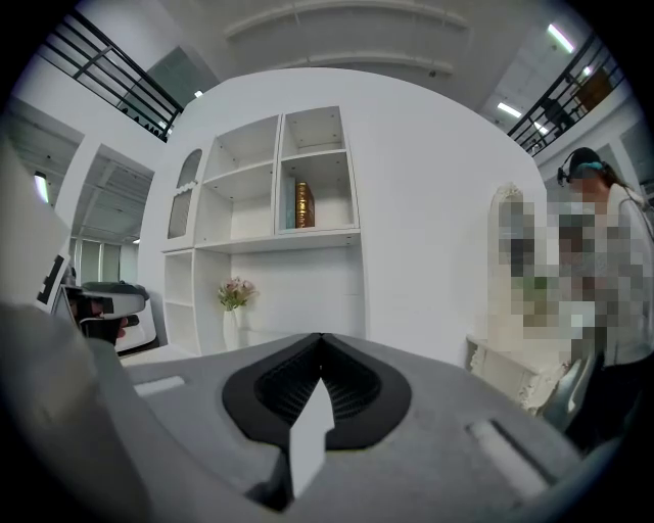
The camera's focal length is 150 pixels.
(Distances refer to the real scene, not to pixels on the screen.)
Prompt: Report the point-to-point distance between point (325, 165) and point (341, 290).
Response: Just about 55.2 cm.

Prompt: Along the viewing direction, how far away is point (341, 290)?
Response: 71.0 cm from the camera.

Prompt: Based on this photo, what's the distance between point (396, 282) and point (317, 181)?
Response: approx 60.7 cm

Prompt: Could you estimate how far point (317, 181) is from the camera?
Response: It's about 69.3 cm away.

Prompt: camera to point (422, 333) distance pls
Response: It's roughly 64.0 cm from the lens.

